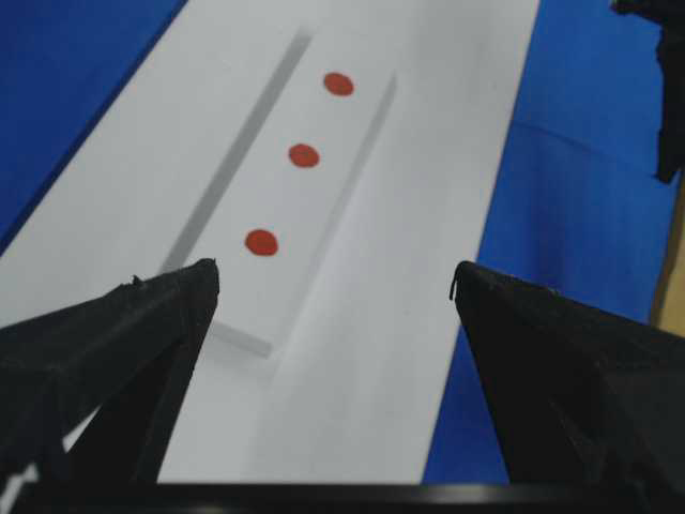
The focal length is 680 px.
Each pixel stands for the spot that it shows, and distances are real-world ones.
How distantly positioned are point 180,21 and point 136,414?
13.71 inches

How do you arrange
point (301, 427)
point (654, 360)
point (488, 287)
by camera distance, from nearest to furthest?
point (654, 360)
point (488, 287)
point (301, 427)

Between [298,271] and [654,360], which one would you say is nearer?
[654,360]

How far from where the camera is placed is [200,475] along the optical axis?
292 mm

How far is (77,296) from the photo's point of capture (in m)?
0.32

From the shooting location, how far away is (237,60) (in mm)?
421

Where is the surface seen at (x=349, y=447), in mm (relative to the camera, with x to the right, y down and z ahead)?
(8, 89, 313)

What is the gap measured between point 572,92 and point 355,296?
0.24 m

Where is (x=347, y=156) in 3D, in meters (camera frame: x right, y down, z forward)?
(0.009, -0.054, 0.376)

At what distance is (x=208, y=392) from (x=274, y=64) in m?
0.22

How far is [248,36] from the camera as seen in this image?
434 mm

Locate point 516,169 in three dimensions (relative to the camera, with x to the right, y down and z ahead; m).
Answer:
(0.116, -0.053, 0.427)

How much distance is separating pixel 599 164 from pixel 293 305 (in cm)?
24.0

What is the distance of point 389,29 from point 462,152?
109 millimetres

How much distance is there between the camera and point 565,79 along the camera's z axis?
0.48 meters

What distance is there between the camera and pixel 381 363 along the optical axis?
1.106 ft

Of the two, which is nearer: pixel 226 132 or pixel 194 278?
pixel 194 278

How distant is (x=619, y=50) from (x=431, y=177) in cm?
21.7

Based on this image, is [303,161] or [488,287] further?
[303,161]

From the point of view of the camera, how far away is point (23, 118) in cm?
37.0

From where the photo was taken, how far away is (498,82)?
0.46 metres

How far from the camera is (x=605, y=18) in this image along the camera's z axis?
528mm

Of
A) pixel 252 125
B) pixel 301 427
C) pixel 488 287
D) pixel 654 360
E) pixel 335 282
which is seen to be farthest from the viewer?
pixel 252 125
